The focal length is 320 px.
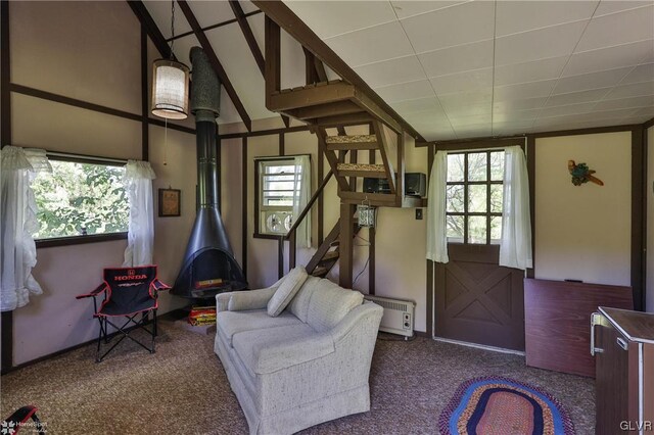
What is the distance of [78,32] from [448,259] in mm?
4552

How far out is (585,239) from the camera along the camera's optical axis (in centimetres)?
315

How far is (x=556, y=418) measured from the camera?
228cm

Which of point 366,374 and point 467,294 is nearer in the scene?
point 366,374

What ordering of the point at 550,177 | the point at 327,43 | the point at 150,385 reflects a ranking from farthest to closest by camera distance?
the point at 550,177 > the point at 150,385 > the point at 327,43

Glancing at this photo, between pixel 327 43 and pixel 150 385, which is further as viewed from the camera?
pixel 150 385

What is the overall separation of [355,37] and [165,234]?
12.2 ft

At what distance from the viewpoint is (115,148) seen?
3.68 m

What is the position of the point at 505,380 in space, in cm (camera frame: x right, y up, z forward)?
(155, -141, 280)

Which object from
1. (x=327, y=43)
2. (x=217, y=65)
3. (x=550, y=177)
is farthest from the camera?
(x=217, y=65)

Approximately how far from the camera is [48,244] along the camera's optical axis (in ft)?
10.2

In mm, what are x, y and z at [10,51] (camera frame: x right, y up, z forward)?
(-2778, 1459, 2832)

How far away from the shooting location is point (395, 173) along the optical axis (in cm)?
314

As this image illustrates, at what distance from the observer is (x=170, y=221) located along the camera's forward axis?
4320 mm

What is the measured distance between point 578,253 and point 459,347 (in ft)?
4.99

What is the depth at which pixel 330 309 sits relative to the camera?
2541 mm

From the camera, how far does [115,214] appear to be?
3752mm

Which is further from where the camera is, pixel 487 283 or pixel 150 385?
pixel 487 283

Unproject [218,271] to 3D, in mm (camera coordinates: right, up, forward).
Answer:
(-1387, -684, 4109)

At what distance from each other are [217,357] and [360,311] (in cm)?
172

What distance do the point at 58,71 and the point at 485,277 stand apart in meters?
4.85

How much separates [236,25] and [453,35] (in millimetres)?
3036

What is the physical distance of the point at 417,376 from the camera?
287cm
